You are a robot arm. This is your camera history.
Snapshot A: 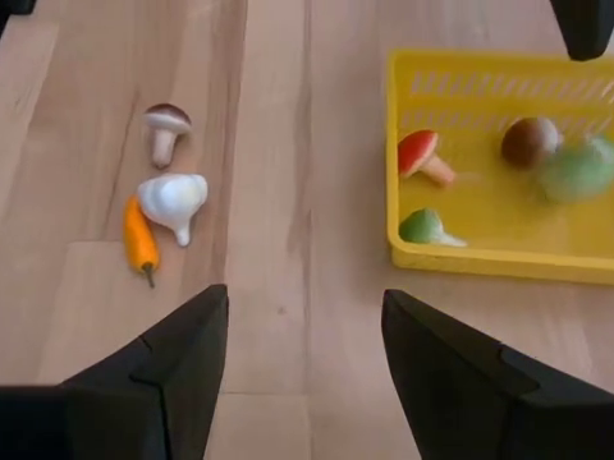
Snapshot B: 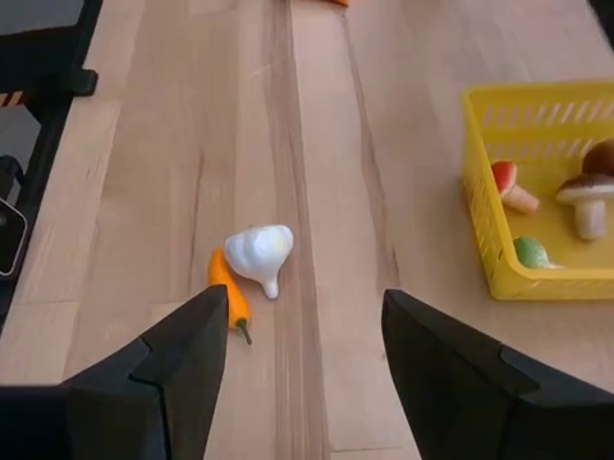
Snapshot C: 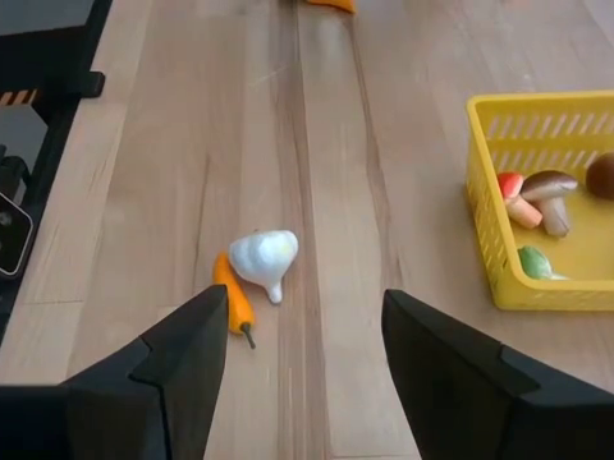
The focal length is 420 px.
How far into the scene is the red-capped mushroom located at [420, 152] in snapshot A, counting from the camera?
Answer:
About 23.0 centimetres
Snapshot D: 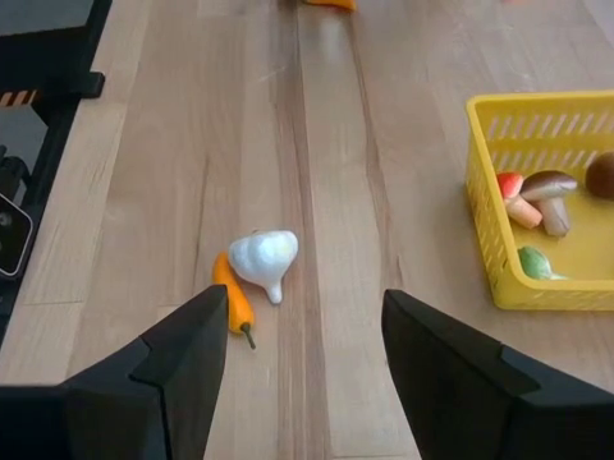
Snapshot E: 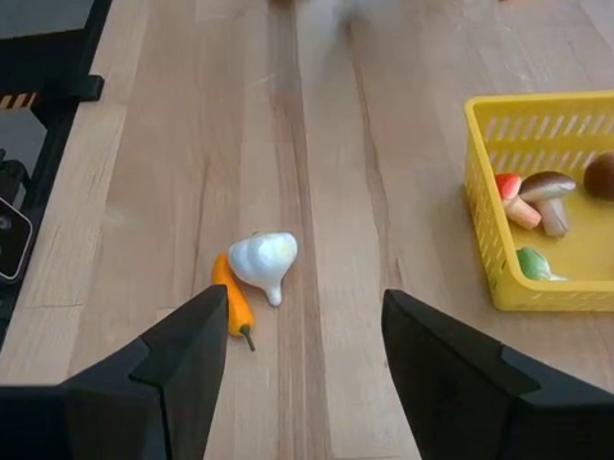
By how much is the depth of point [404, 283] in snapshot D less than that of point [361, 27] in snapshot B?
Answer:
11.2 centimetres
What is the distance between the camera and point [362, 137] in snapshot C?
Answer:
About 29.6 centimetres
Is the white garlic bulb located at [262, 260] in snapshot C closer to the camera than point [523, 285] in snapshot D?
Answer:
No
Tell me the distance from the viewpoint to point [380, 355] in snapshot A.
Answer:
About 21.5 centimetres
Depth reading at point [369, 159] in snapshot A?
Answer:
About 26.0 centimetres
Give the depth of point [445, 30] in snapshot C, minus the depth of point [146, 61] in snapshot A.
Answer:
6.8 centimetres
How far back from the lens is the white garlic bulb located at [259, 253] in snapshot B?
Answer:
About 21.3 centimetres
